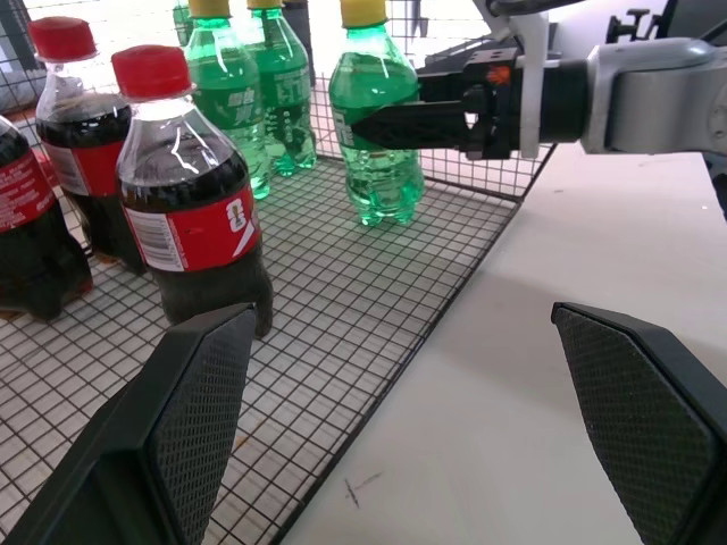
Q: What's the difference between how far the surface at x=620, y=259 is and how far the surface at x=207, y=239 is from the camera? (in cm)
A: Looks like 10.8 cm.
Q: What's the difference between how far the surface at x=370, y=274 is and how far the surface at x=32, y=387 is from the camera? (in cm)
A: Looks like 6.9 cm.
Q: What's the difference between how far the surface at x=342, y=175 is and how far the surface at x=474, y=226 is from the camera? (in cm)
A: Looks like 8.3 cm.
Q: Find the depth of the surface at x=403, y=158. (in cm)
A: The camera is 32.3 cm from the surface at x=403, y=158.
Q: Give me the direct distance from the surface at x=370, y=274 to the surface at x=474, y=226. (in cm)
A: Straight line: 10.0 cm.
